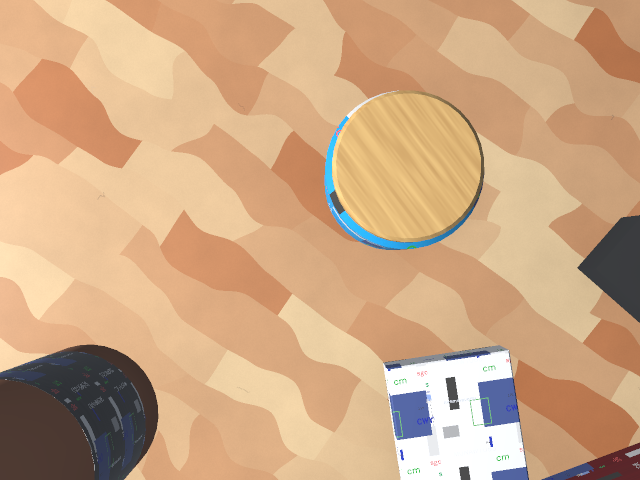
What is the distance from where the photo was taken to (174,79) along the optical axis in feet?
1.812

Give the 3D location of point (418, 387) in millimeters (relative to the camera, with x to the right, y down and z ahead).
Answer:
(59, 88, 518)

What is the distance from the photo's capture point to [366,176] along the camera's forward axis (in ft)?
1.450

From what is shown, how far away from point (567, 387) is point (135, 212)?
0.295 metres

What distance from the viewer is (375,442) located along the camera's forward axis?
54.8cm

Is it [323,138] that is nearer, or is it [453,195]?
[453,195]

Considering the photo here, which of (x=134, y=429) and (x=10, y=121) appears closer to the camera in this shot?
(x=134, y=429)

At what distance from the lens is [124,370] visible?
51.5 centimetres

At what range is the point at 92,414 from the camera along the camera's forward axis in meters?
0.417

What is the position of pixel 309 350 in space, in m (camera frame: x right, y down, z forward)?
(-0.007, 0.070, 0.549)

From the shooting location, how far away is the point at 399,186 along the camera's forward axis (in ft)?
1.450

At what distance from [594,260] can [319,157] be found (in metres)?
0.181

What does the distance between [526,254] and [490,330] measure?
0.175 feet

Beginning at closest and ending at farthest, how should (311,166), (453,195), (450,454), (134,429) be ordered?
(453,195) < (134,429) < (450,454) < (311,166)

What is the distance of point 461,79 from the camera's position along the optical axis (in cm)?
55.2

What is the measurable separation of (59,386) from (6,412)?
0.069 m

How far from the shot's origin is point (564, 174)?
0.551m
